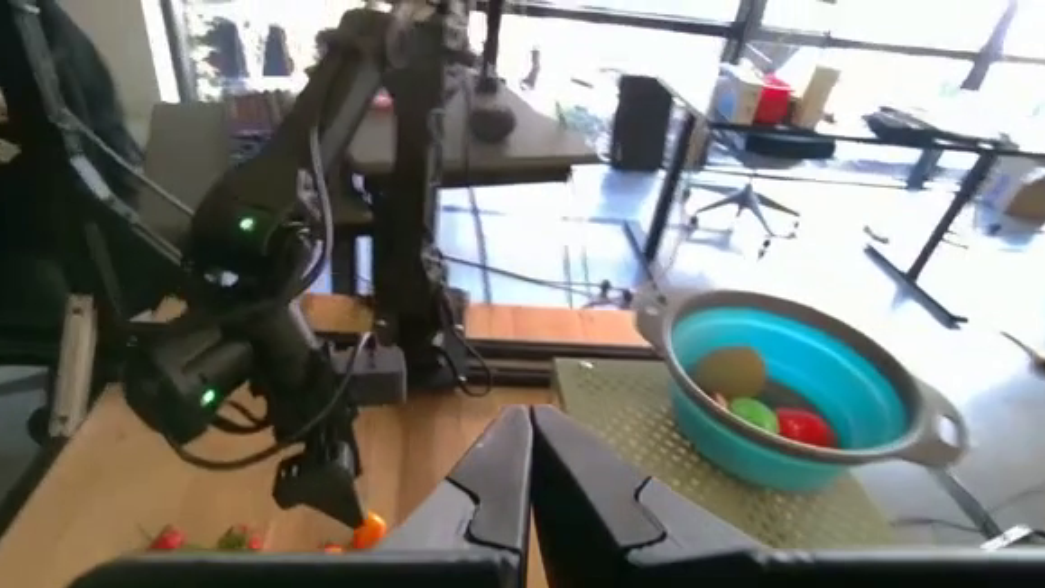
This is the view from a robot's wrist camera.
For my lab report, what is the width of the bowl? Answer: 20.7 cm
